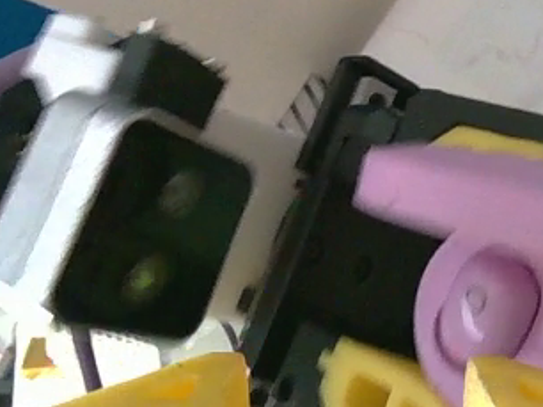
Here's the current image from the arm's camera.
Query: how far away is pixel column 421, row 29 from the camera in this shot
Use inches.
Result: 25.4in.
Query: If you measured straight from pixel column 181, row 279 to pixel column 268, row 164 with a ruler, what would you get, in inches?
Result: 1.8in.
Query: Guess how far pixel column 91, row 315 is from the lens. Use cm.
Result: 13.2cm.
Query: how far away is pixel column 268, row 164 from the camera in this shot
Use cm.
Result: 17.9cm.
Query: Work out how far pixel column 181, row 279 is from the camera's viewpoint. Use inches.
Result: 5.6in.
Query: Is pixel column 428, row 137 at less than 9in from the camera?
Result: Yes.
